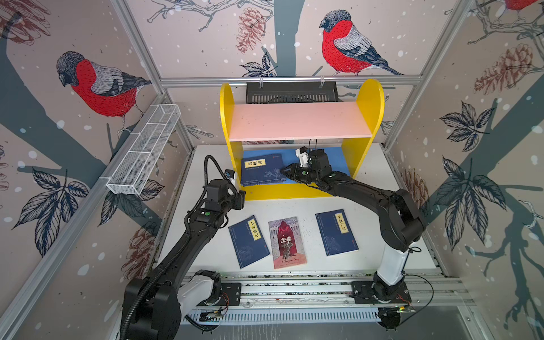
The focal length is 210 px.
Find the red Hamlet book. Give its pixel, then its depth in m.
(288, 250), 0.839 m
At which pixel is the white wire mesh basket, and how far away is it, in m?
(129, 177), 0.705 m
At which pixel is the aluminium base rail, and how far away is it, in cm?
(298, 290), 76.1 cm
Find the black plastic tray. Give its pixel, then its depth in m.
(264, 94), 0.955 m
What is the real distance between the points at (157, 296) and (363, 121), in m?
0.77
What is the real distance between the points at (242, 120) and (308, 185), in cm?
35.3
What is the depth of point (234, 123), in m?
0.74
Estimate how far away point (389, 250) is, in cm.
55.4
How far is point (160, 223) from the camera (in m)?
0.97
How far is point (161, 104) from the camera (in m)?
0.93
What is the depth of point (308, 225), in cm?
91.2
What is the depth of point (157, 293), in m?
0.39
